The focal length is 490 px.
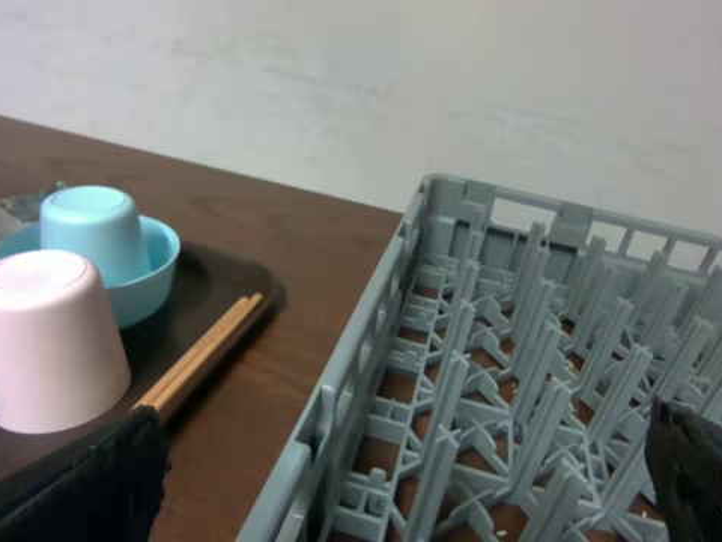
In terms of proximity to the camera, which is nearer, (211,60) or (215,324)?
(215,324)

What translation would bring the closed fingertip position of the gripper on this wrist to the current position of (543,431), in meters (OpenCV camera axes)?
(0.089, 0.049, 0.153)

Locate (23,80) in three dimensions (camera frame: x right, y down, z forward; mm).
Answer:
(-468, -265, 708)

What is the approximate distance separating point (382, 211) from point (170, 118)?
311 millimetres

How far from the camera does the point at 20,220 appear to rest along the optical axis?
1.304 feet

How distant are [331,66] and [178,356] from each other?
383 millimetres

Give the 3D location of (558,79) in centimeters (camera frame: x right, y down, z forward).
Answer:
(21.1, -20.4, 50.3)

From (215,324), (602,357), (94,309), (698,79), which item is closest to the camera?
(94,309)

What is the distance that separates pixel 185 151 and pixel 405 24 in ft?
1.121

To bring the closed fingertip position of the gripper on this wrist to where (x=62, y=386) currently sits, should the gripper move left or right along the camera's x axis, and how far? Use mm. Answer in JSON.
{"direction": "left", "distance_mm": 167}

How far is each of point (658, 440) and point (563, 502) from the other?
0.531ft

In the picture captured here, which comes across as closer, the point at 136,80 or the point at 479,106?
the point at 479,106

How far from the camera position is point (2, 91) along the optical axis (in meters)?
0.726

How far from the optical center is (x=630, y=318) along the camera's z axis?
42.5cm

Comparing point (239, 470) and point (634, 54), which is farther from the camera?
point (634, 54)

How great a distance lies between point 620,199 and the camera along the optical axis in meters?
0.537

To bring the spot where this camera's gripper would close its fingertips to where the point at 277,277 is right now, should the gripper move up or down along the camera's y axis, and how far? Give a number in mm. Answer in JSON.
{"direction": "up", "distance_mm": 28}

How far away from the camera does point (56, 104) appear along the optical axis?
27.95 inches

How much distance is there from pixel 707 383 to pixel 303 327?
328 mm

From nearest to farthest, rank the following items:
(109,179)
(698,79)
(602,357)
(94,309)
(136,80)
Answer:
(94,309) → (602,357) → (698,79) → (109,179) → (136,80)

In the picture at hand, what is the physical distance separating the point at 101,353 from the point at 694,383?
1.369 ft

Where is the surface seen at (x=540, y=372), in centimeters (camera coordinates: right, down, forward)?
(11.7, 6.6, 30.8)

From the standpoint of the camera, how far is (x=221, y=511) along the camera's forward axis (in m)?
0.258

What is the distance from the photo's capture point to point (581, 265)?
0.446 meters

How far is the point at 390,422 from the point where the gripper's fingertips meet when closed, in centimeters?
21.5

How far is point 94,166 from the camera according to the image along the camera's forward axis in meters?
0.627

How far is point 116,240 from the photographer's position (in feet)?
1.111
